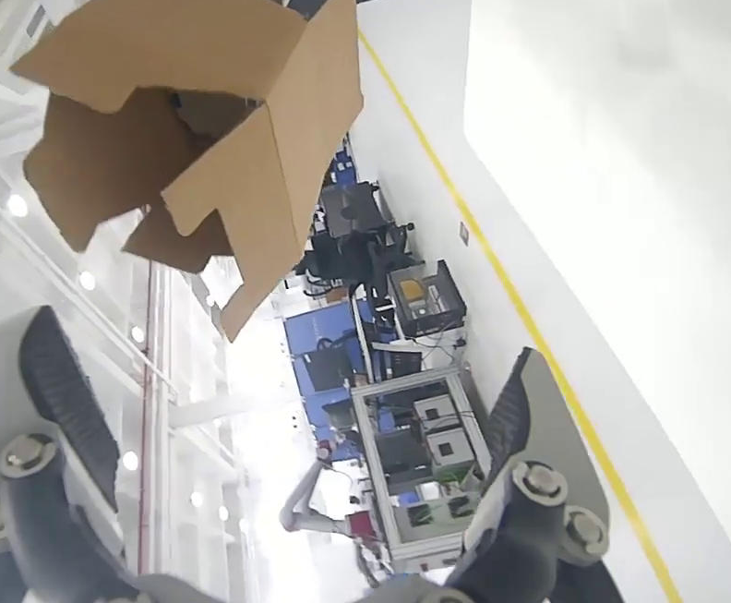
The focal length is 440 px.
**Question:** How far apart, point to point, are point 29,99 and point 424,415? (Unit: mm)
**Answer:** 7283

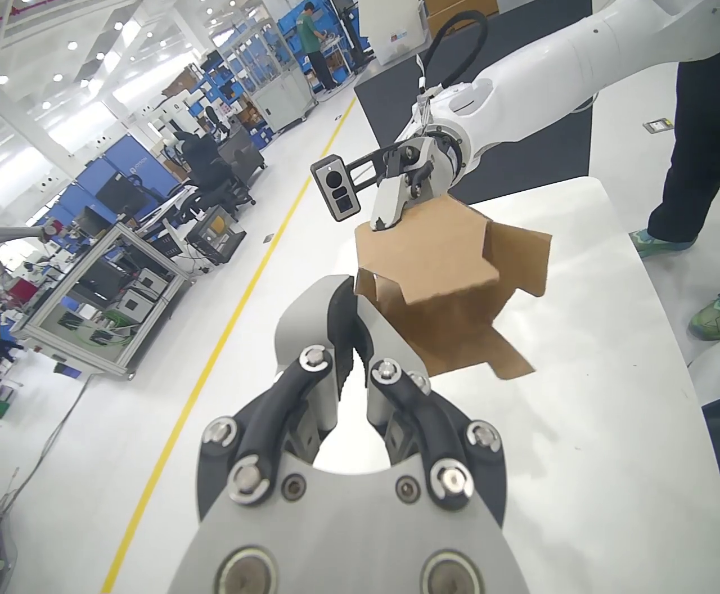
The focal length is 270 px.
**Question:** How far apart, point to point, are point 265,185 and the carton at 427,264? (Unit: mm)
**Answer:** 4234

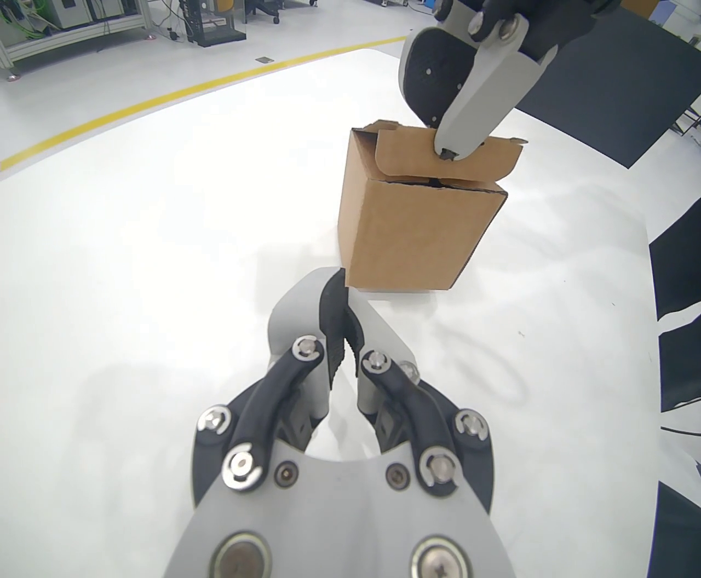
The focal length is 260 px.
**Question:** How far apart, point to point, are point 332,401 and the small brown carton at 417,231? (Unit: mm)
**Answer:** 119

